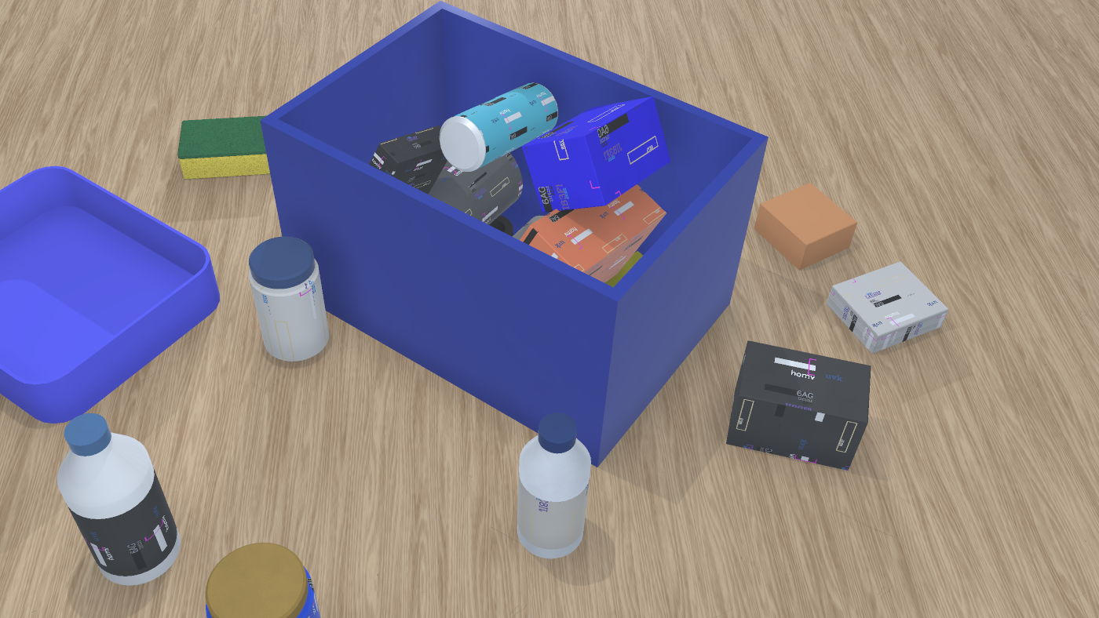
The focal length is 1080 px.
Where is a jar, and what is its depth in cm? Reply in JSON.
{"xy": [288, 298], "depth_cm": 99.5}
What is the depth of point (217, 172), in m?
1.245
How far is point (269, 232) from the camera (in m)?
1.192
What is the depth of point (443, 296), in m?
0.969
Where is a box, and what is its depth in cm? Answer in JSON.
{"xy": [805, 226], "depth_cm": 117.5}
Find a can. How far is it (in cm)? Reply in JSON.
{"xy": [498, 126], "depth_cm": 100.5}
